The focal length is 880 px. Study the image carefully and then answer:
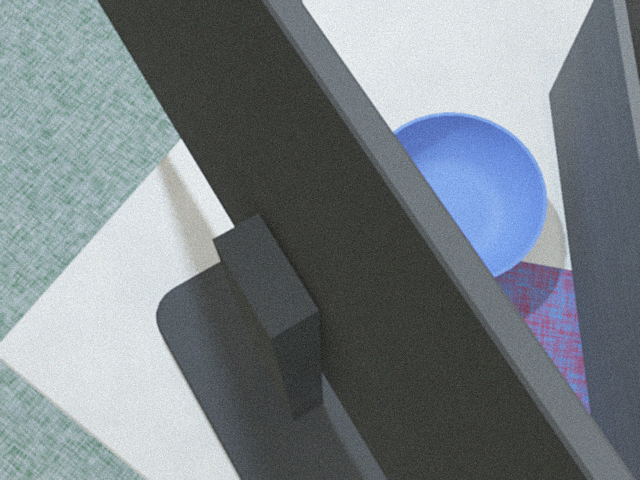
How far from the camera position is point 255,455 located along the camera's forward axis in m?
0.640

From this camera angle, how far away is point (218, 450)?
2.144ft

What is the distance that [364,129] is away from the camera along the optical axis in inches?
7.69

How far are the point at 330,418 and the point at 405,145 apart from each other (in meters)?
0.224

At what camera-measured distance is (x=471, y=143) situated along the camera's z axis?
2.334 ft

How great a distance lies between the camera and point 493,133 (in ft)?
2.296

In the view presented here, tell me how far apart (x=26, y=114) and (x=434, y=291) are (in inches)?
55.23

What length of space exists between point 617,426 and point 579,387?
0.226 feet

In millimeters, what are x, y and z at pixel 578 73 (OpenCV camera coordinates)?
(193, -125, 659)

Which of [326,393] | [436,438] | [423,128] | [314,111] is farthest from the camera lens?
[423,128]

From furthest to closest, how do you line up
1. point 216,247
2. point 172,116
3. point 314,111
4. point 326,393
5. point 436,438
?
point 326,393, point 172,116, point 216,247, point 436,438, point 314,111

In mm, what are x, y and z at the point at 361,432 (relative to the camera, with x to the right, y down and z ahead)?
(25, 114, 523)

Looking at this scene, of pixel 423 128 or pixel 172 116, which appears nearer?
pixel 172 116

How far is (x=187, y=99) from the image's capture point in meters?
0.450

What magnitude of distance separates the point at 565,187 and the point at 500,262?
3.52 inches

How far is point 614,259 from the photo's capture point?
1.941ft

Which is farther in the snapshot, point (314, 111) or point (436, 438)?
point (436, 438)

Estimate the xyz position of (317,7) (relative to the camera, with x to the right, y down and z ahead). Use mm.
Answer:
(-2, -206, 780)

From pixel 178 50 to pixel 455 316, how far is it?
23.2 cm

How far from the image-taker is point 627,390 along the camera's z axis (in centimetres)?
57.5

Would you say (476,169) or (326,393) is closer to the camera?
(326,393)

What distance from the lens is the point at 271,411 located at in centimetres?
65.0

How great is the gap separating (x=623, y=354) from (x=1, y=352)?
0.457 meters
